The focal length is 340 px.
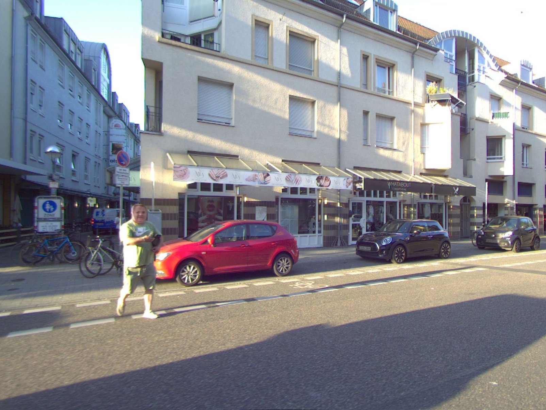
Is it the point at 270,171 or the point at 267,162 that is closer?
the point at 270,171

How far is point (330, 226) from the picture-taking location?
15.6m

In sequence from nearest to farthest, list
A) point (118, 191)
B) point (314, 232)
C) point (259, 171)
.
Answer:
1. point (259, 171)
2. point (314, 232)
3. point (118, 191)

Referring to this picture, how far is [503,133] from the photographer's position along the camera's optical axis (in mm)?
21464

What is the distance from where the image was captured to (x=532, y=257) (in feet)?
37.4

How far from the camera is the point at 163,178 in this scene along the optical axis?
12.1 metres

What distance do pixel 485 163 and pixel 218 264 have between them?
824 inches

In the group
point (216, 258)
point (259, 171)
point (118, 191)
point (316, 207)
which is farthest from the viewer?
point (118, 191)

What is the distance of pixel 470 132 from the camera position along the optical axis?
69.6 ft

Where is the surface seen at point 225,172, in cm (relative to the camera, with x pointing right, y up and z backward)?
(-166, 108, -1183)

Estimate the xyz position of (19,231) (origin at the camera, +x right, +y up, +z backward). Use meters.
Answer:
(-12.78, -1.28, -17.47)

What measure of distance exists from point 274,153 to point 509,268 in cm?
913

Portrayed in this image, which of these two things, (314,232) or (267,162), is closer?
(267,162)

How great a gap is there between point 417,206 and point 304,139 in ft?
37.2

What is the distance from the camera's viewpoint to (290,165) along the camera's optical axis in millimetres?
14672

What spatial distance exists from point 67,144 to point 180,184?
2071 cm

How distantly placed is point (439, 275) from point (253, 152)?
8.35m

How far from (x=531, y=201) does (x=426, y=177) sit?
12.4 m

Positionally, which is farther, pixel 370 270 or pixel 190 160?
pixel 190 160

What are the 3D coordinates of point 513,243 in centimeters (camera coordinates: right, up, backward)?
(1058, -164, -1435)

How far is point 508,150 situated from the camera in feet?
70.1

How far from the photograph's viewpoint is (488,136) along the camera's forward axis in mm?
23954

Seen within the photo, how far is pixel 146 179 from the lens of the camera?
38.9 ft
